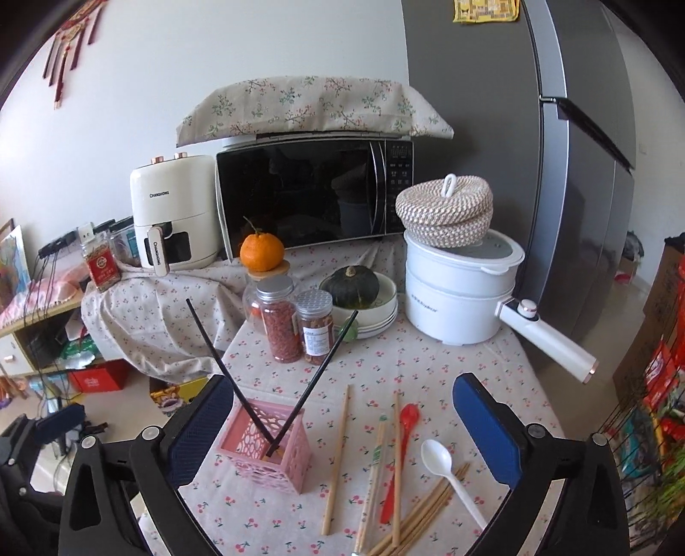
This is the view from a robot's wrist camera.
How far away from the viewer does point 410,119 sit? I'd estimate 47.9 centimeters.
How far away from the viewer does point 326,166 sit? I'd estimate 51.5 centimeters.
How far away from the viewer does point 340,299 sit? I'd estimate 47.6 centimeters.
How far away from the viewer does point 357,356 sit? I'd estimate 46.0 centimeters.
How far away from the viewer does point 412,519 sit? I'd estimate 21.5 centimeters.
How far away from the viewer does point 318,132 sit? I'd estimate 47.9 centimeters.
